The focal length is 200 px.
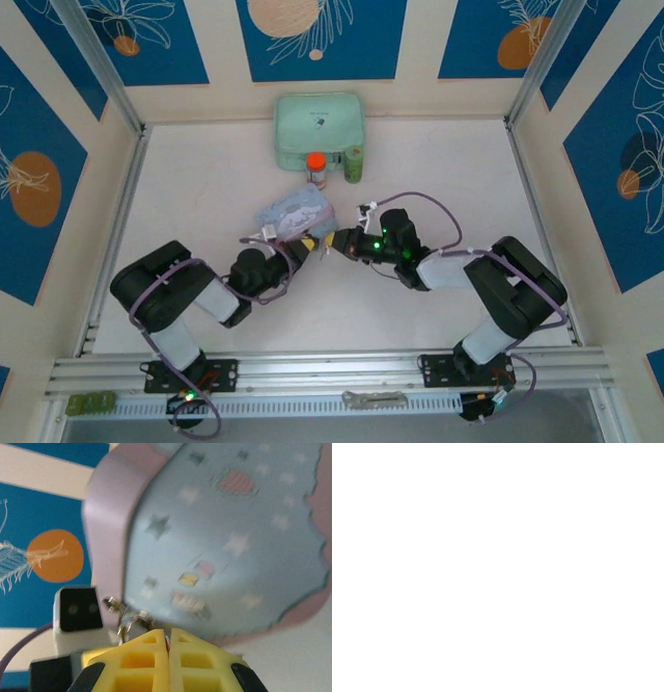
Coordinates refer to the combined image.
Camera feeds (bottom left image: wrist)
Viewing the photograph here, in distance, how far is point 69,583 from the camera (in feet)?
2.073

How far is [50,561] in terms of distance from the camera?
0.613 meters

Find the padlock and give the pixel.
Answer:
(129, 619)

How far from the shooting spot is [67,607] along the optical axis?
0.177 metres

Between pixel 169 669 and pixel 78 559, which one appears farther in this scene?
pixel 78 559

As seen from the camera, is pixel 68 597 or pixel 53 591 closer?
pixel 68 597

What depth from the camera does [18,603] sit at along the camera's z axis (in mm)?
582

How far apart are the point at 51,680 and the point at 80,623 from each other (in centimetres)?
4.6

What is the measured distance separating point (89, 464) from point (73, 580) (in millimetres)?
377

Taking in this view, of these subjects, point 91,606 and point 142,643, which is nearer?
point 142,643

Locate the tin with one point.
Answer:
(223, 536)

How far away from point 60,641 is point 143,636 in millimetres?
127

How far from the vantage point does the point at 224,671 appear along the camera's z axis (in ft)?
0.197

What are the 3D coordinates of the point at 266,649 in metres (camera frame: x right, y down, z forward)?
(0.085, 0.069, 0.167)

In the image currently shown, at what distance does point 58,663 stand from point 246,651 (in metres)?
0.160

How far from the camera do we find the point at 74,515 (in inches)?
25.11

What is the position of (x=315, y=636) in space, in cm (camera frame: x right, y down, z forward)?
(10.0, 4.6, 13.4)

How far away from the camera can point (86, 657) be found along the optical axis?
0.120 metres

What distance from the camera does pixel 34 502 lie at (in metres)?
0.598
